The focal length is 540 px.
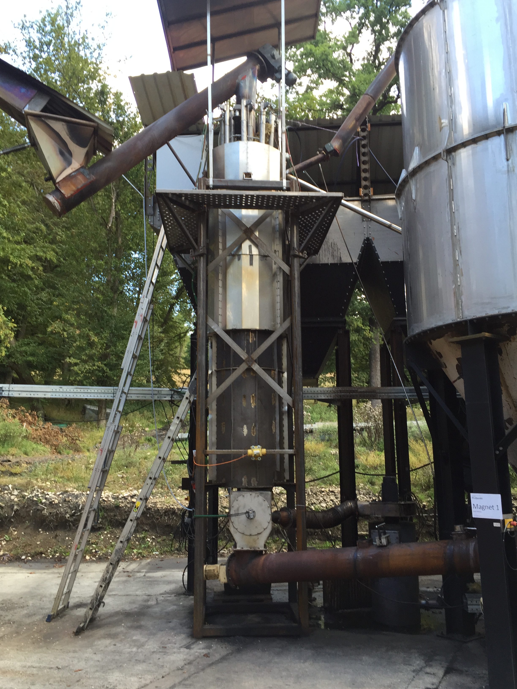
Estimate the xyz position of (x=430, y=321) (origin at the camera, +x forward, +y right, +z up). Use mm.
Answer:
(6246, 1972, 266)

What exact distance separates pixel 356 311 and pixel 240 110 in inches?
649

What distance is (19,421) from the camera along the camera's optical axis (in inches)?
828

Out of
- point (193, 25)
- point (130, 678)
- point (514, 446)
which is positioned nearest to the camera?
point (130, 678)

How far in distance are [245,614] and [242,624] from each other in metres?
0.98

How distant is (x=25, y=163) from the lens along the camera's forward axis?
25094 millimetres

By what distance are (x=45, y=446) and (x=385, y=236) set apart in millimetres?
15367

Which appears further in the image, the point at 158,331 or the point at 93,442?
the point at 158,331

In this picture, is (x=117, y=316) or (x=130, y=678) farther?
(x=117, y=316)

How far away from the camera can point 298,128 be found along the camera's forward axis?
12.3 m

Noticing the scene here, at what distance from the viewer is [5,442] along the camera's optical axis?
19078mm

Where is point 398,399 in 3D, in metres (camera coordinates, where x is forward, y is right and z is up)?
(9.60, 2.48, -0.96)

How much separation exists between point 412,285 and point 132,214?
22128 mm

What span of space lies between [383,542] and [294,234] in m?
4.32

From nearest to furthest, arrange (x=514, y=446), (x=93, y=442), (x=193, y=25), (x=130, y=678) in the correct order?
(x=130, y=678) < (x=514, y=446) < (x=193, y=25) < (x=93, y=442)

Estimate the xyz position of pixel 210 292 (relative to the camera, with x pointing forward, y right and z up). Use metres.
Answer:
(8.09, -0.72, 0.77)

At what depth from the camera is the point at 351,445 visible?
9898 millimetres

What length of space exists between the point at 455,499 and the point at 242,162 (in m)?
5.76

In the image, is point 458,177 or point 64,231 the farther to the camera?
point 64,231

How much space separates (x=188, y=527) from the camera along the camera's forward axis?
9695mm

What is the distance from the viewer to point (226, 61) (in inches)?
438

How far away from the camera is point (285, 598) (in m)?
9.32

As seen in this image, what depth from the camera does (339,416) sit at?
10.5 metres
